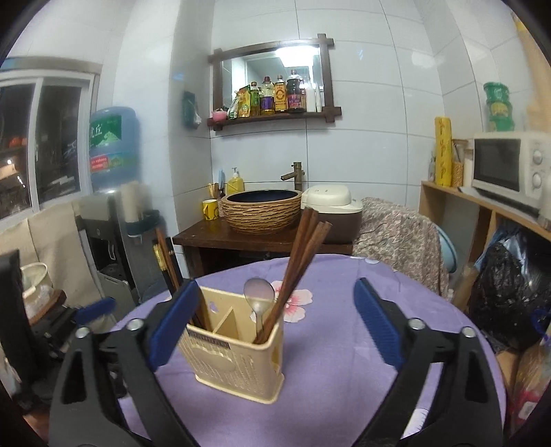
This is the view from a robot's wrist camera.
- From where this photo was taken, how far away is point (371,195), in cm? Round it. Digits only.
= 111
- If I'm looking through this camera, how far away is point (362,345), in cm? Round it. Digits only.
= 30
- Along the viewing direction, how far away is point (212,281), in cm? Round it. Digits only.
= 53
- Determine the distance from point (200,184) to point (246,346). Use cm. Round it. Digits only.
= 110
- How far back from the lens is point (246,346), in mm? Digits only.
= 166
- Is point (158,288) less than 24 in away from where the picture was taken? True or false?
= false
